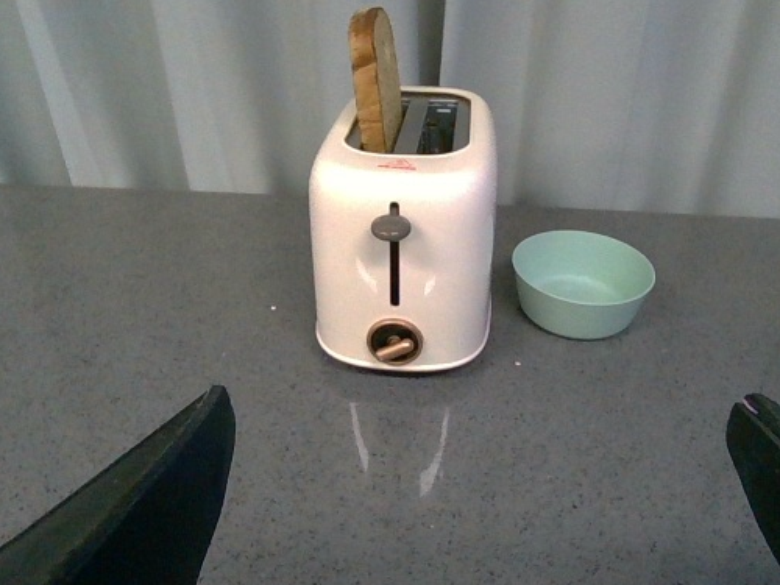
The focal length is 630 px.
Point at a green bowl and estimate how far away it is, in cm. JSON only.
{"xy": [585, 281], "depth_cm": 58.3}
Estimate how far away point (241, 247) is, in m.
0.65
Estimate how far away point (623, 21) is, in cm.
62.1
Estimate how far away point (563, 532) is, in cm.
35.9
